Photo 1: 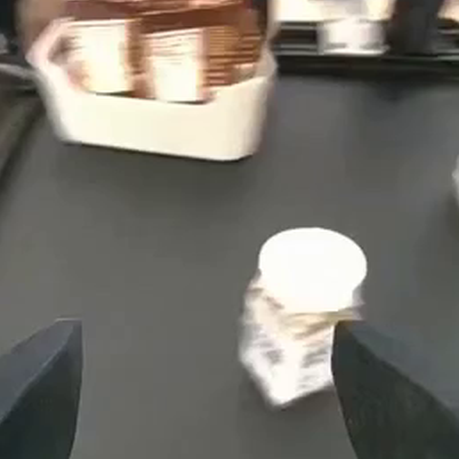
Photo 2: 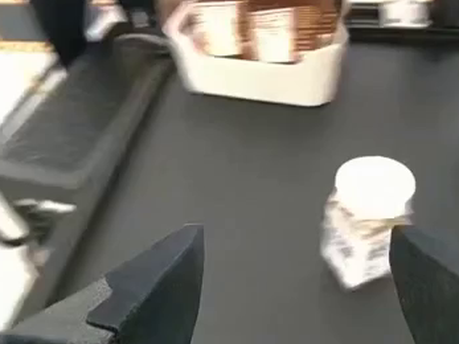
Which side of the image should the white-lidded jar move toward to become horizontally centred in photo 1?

left

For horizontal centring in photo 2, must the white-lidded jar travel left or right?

left

